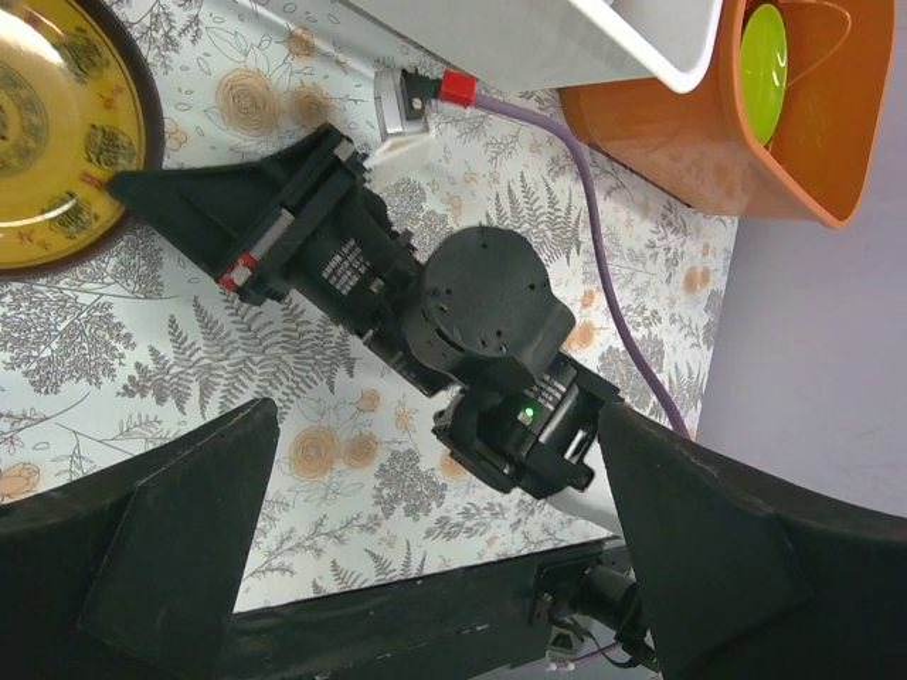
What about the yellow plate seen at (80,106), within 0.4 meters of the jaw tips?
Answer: Yes.
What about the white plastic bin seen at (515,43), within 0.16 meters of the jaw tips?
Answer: No.
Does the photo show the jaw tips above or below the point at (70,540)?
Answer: Above.
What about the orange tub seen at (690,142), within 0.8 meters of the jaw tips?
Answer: Yes.
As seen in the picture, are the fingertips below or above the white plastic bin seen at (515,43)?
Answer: Below.
